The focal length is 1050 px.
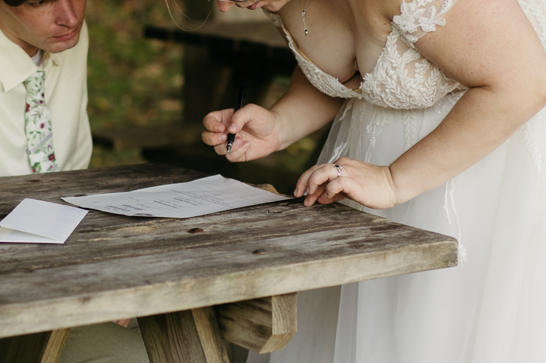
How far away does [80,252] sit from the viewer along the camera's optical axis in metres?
1.67

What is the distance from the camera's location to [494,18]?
1.90 m

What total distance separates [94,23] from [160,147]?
4904 mm

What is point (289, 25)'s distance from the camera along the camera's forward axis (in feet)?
7.68

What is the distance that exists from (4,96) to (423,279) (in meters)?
1.06

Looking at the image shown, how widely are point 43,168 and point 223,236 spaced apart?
946 mm

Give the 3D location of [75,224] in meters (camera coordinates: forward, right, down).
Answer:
(1.84, -0.35, 0.08)

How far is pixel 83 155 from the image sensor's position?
109 inches

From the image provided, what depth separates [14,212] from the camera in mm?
1875

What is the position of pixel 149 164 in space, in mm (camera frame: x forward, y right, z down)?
(2417, -285, -39)

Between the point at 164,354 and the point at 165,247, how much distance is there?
9.1 inches

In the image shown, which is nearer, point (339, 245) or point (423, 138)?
point (339, 245)

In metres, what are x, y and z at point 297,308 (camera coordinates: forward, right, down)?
(2.34, 0.05, 0.28)

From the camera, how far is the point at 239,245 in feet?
5.68

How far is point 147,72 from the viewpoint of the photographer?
27.7 feet

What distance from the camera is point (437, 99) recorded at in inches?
86.8

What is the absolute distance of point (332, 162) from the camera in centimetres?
202

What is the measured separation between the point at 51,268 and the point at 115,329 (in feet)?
2.70

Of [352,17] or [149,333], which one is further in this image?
[352,17]

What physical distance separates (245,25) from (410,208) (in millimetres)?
2685
